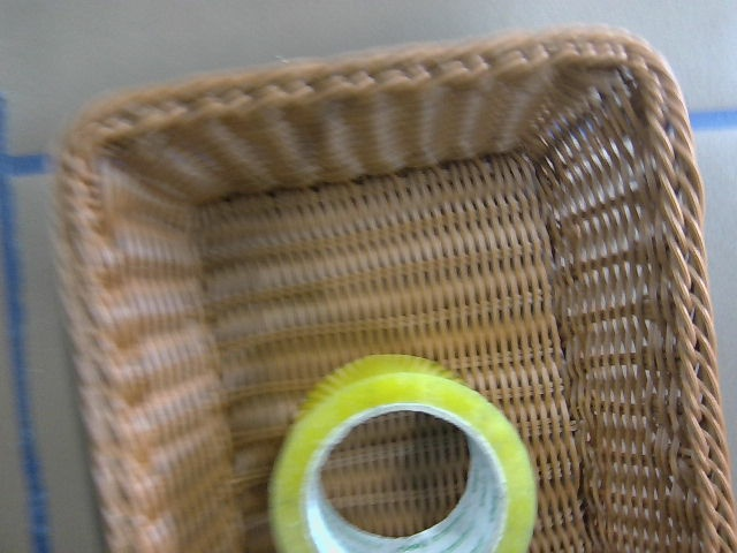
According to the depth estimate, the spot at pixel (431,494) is 26.9 cm from the camera.
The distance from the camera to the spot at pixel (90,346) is 20.0 cm.
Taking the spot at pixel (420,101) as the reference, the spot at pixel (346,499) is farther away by 5.3 cm.
